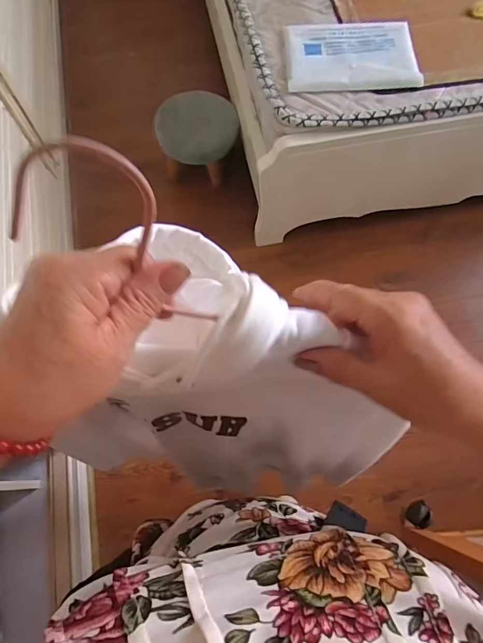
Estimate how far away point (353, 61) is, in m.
1.01
